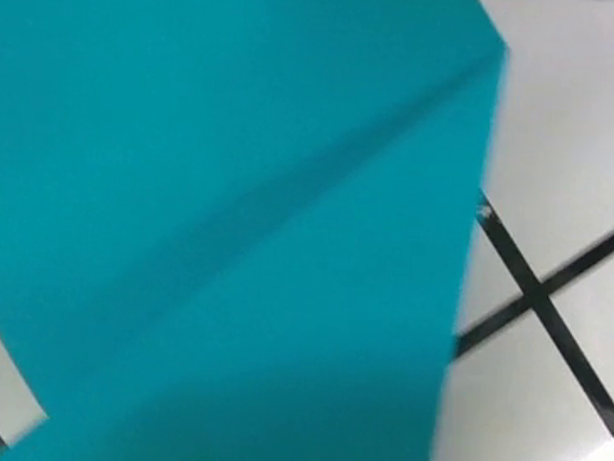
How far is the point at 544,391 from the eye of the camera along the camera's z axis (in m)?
0.125

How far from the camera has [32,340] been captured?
0.125m

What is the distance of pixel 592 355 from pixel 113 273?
3.61 inches

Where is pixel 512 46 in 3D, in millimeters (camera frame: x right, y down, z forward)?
(40, -36, 130)

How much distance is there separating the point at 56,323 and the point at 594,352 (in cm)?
10.2

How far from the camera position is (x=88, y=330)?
122 millimetres

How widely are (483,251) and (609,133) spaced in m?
0.035

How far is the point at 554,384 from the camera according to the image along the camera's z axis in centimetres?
12.5

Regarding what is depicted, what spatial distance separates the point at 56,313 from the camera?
0.123 metres

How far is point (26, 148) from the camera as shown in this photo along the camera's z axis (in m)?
0.119

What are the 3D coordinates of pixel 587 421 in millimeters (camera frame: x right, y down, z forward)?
(56, 38, 124)

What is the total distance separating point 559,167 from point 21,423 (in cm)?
11.3

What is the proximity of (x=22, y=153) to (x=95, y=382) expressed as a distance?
42 mm

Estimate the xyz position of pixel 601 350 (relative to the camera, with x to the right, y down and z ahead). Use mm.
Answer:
(58, 24, 125)

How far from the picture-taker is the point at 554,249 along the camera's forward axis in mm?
127

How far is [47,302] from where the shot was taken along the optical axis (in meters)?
0.123

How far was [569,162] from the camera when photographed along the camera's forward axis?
0.420 feet
